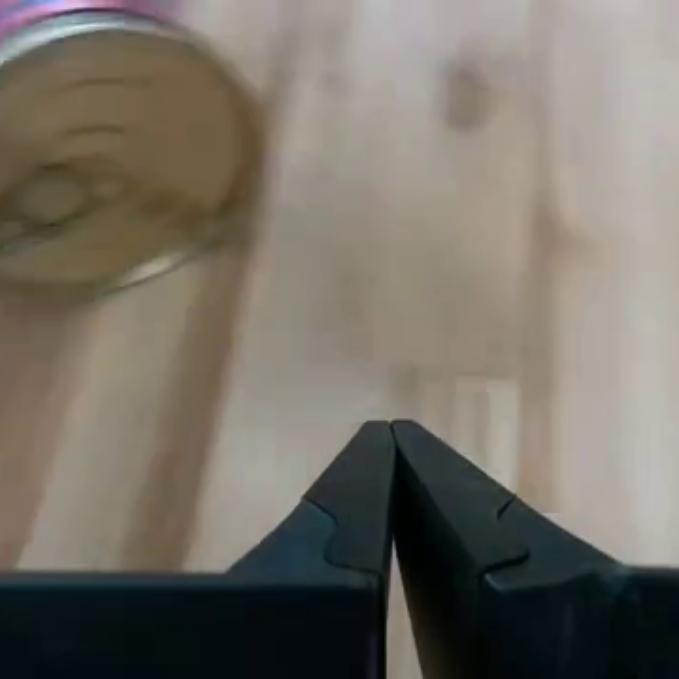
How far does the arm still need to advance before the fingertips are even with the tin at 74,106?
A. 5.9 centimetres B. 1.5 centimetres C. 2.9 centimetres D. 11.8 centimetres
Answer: A. 5.9 centimetres
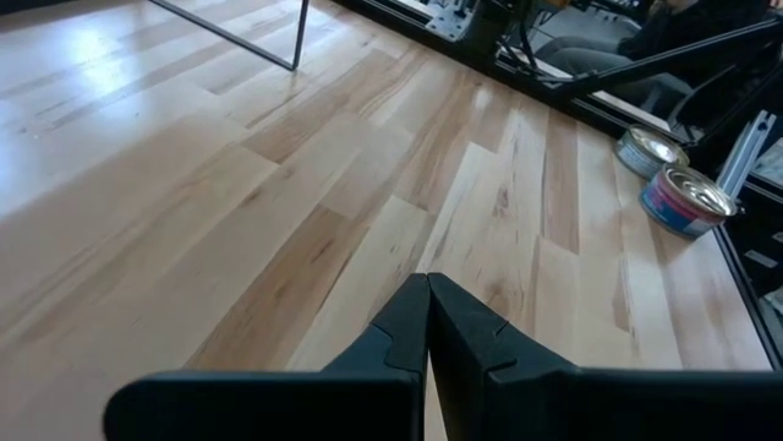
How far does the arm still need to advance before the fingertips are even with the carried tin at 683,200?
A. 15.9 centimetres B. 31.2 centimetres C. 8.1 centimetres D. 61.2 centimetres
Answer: B. 31.2 centimetres
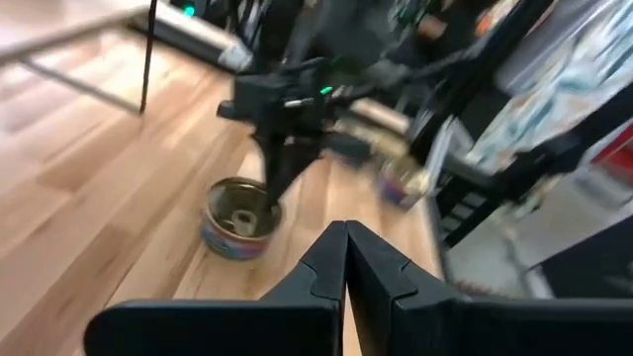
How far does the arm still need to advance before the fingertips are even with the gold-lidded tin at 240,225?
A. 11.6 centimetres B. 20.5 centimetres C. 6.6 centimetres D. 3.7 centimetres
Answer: B. 20.5 centimetres
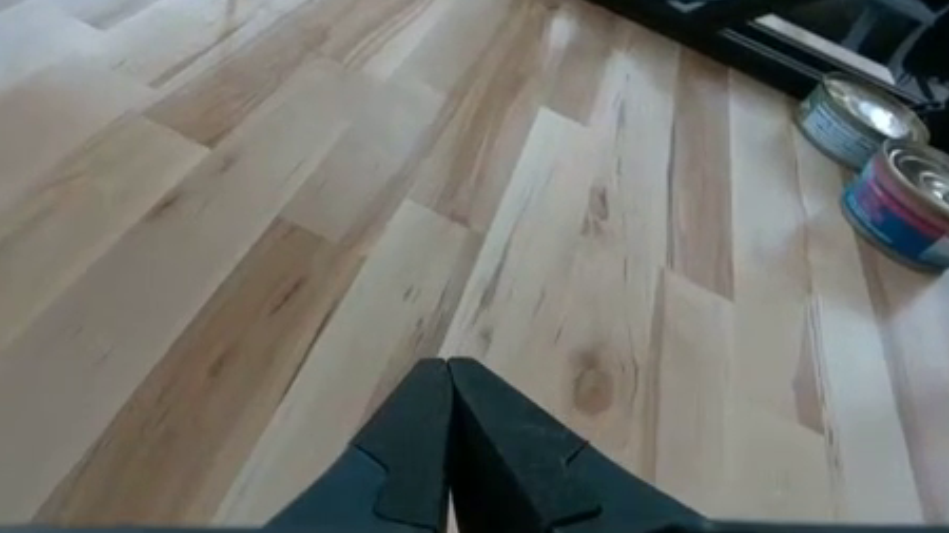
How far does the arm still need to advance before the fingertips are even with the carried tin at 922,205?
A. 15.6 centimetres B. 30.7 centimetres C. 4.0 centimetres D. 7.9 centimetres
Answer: B. 30.7 centimetres
